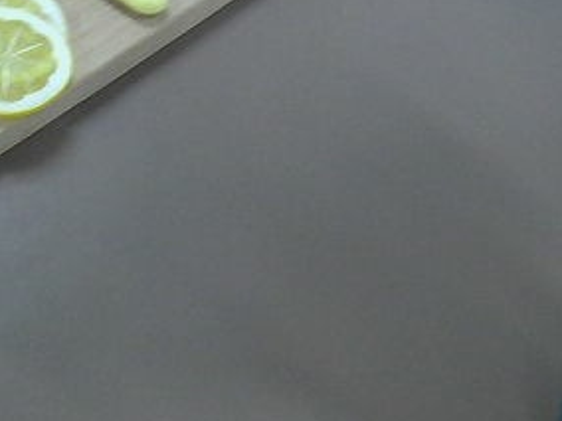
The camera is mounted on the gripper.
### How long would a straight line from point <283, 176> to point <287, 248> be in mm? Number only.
41

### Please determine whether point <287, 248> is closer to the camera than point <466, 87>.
Yes.

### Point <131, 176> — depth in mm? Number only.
422

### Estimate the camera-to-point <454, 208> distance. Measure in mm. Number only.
464

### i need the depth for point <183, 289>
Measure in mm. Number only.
395

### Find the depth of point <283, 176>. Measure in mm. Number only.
446

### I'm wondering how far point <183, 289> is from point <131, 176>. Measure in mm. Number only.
63

